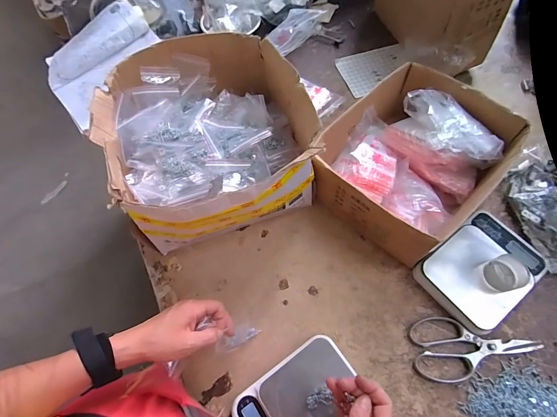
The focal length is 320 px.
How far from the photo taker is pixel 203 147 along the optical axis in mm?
547

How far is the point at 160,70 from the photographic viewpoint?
568mm

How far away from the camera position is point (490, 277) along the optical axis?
534mm

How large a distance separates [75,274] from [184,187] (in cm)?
172.5

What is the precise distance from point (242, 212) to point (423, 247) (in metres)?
0.292

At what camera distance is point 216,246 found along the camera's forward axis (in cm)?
62.2

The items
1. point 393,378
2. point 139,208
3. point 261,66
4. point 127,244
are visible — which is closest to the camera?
point 139,208

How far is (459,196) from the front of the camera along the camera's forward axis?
0.610 meters

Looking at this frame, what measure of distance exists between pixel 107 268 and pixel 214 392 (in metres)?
1.631

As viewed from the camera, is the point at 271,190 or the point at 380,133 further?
the point at 380,133

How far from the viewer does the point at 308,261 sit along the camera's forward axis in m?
0.598

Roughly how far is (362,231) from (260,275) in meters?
0.213

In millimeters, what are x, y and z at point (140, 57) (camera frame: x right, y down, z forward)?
(-240, -264, 551)

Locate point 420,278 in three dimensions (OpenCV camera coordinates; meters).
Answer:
(0.256, 0.125, 0.568)

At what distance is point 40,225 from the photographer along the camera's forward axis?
1928 mm

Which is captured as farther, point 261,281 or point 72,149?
point 72,149

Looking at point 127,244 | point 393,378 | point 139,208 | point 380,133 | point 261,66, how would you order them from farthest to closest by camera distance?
1. point 127,244
2. point 380,133
3. point 261,66
4. point 393,378
5. point 139,208

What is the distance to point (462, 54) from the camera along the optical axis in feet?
2.207

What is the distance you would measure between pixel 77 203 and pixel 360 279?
1.987 meters

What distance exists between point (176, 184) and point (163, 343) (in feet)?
0.813

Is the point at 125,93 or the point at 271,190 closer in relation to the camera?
the point at 271,190

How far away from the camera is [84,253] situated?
6.153 feet

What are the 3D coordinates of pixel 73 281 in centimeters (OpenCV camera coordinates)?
(-119.5, 42.7, 184.2)
